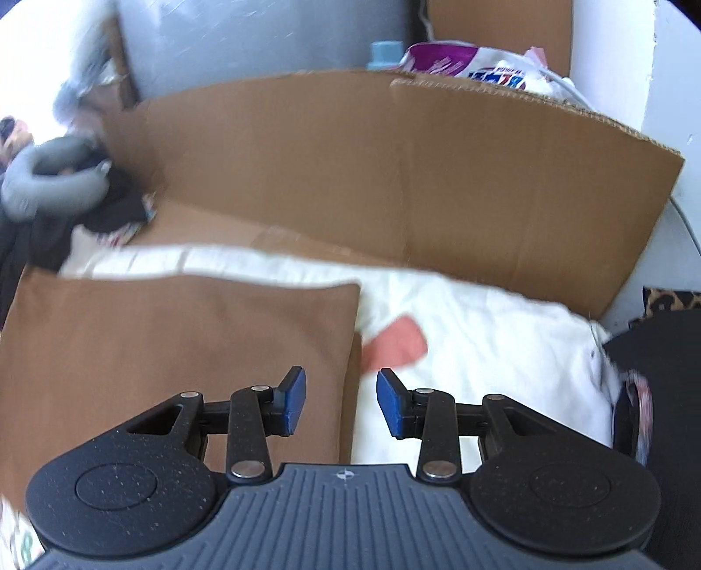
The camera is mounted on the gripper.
Operator: Measure how far pixel x=206, y=422 and pixel x=605, y=239 are from each other. I need it in cm.
Robot: about 29.5 cm
Operator: I need the actual distance from pixel x=557, y=240 to pixel x=433, y=104, not the on-screen one. I need it in cm.
Robot: about 15.4 cm
Operator: farther from camera: pixel x=605, y=239 than pixel x=420, y=31? True or false?
Robot: false
Operator: What distance is pixel x=433, y=104 from the camera at (cm)?
Robot: about 20.7 cm
Operator: Need depth of pixel x=557, y=240 from the camera. I need it in cm.
Robot: about 23.9 cm
Operator: As seen in the photo, which lies farther from the camera: pixel x=364, y=113 or pixel x=206, y=422?
Robot: pixel x=364, y=113
Operator: From the camera's point of view, is pixel x=414, y=335 more than 10 cm away? True or false?
Robot: true
